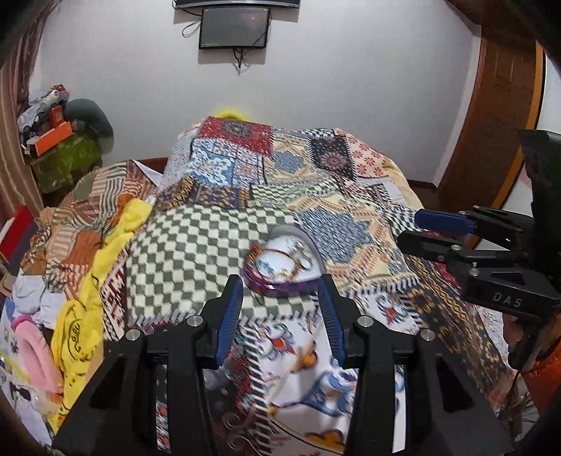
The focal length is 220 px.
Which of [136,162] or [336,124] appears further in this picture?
[336,124]

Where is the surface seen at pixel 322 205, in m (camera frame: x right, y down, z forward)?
(0.079, -0.039, 0.402)

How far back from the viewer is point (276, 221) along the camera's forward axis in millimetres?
339

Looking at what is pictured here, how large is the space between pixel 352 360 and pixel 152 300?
0.250 meters

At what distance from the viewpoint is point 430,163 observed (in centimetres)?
174.9

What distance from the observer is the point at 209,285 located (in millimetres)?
240

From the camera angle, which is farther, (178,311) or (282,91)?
(282,91)

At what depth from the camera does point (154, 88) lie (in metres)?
1.004

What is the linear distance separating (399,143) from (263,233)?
1787mm

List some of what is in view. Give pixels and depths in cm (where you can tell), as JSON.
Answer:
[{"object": "big patchwork bedspread", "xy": [316, 196], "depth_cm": 42.7}, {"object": "white wall", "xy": [351, 88], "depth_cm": 121.9}, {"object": "purple heart-shaped tin box", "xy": [284, 272], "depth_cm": 25.6}, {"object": "red-and-orange woven thread bracelet", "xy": [253, 255]}]

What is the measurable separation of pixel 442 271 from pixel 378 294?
198mm

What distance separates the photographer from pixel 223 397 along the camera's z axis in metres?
0.148

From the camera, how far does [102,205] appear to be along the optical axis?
2.099ft

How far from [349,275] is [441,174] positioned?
7.431 feet

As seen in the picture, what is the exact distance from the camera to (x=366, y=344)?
0.214 feet

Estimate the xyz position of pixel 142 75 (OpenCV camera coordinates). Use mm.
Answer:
(-892, -967, 913)

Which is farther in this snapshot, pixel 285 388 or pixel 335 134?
pixel 335 134

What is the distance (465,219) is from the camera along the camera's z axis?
0.437 ft
